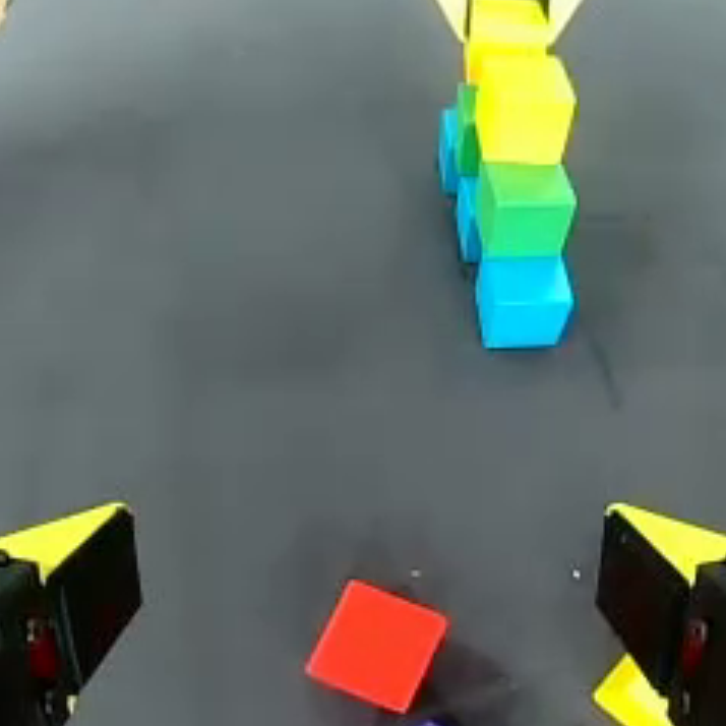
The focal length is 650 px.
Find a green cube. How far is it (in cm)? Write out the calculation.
Location: (526, 205)
Opposite edges: (526, 166), (526, 257)
Size in pixels = 257 - 166 = 91 px
Real size ≈ 3.4 cm
Depth = focal length · real size / size in pixels = 650 · 3.4 / 91 = 24.3 cm
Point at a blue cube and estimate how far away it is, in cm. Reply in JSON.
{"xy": [526, 297], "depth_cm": 23.5}
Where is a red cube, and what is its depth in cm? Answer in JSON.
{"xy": [376, 648], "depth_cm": 15.6}
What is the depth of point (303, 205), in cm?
30.4
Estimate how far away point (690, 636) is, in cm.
7.2
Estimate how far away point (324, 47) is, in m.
0.40
